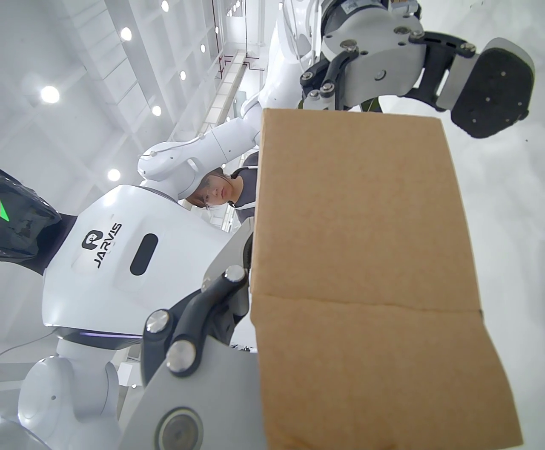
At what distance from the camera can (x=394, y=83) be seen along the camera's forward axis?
0.483 feet

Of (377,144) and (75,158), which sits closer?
(377,144)

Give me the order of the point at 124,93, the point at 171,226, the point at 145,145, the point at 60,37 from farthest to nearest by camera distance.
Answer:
the point at 145,145, the point at 124,93, the point at 60,37, the point at 171,226

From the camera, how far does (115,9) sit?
137.47 inches

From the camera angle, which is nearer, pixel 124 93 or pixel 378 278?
pixel 378 278

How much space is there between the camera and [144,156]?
1.583 feet

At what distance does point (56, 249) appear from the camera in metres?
0.356

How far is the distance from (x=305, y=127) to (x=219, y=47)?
846.6 cm

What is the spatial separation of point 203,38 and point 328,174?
783.7 centimetres

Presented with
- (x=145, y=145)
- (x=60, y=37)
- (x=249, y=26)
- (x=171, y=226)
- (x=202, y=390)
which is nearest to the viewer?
(x=202, y=390)

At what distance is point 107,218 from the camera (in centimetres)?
32.4

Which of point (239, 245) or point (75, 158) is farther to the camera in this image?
point (75, 158)

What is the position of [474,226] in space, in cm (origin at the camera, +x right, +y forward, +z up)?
(25.0, 22.3, -1.5)

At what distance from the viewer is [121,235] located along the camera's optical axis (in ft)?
1.017

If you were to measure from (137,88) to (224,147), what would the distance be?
5.462 meters

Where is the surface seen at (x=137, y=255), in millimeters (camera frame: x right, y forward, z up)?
(-205, 318, -66)

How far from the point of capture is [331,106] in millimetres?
140

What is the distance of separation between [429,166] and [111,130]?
563.8 cm

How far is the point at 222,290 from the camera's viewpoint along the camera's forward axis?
74mm

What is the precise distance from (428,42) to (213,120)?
6.999 m

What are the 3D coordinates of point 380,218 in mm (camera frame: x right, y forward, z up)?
(38, 66, -1)

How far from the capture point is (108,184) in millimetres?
4151

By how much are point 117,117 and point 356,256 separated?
218.52 inches
